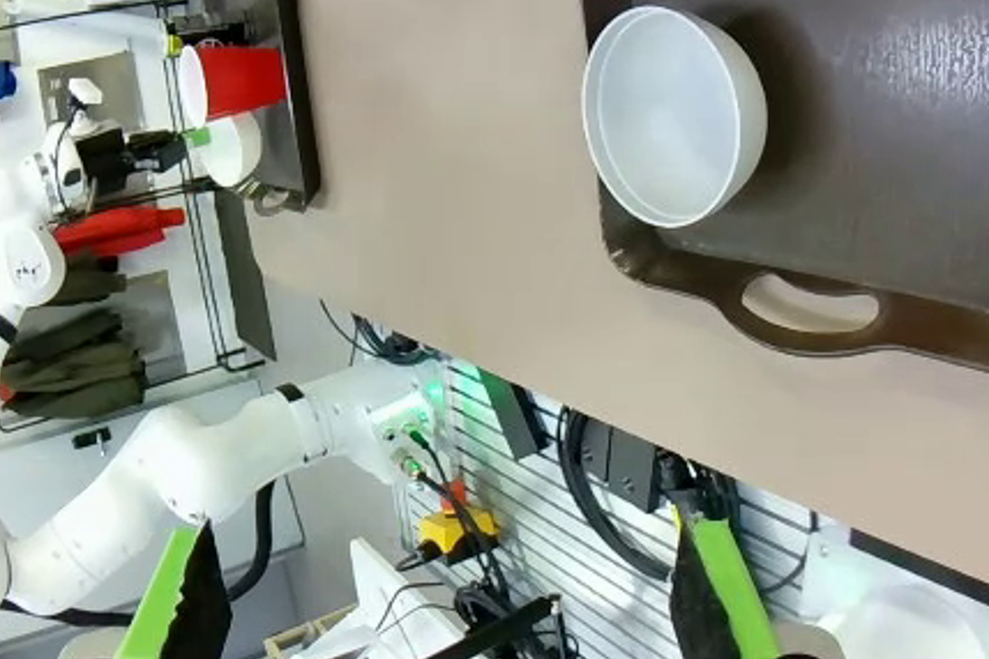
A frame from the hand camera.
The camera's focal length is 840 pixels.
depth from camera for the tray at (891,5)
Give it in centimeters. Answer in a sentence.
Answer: In camera coordinates, the tray at (891,5) has a depth of 32.2 cm.
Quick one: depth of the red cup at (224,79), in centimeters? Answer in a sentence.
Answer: The red cup at (224,79) lies at roughly 90.0 cm from the camera.
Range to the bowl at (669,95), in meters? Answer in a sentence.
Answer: The estimated depth of the bowl at (669,95) from the camera is 0.451 m.
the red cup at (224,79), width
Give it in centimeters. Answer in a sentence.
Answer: The physical width of the red cup at (224,79) comes out to 7.8 cm.
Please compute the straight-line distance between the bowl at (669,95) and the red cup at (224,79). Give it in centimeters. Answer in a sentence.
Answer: Going straight from the bowl at (669,95) to the red cup at (224,79) covers 59.6 cm.
